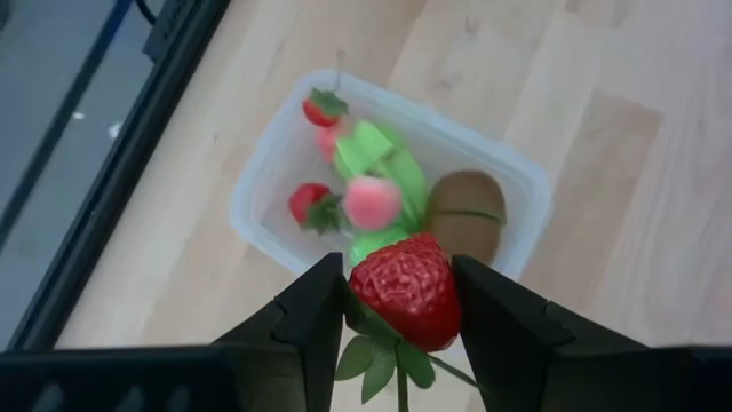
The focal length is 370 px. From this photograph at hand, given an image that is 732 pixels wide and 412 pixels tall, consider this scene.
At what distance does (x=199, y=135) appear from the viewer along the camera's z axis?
0.982 ft

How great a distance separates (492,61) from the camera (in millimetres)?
274

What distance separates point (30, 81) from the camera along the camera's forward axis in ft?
4.554

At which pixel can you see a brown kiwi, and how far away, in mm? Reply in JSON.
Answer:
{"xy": [467, 216], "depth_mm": 210}

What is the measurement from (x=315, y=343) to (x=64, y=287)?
1.031ft

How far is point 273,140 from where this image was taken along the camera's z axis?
0.235 meters

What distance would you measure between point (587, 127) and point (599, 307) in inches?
4.81

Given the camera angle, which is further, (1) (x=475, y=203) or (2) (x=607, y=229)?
(2) (x=607, y=229)

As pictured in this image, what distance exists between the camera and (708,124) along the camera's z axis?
24.6 cm

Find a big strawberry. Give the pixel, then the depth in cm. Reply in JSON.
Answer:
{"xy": [408, 292], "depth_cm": 8.9}

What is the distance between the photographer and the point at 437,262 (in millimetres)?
97

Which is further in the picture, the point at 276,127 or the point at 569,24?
the point at 569,24

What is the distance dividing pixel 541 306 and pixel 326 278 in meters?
0.046

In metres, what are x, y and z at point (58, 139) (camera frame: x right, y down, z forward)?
(-1.129, -0.257, 1.333)

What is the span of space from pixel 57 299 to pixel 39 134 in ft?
4.878

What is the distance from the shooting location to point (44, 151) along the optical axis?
1.335 m

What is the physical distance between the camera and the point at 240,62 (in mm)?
304

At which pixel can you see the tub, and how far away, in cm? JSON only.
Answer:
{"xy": [259, 189], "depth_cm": 23.8}

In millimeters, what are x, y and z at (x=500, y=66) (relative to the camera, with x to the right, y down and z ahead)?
(97, -106, 273)

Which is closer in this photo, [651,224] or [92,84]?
[651,224]
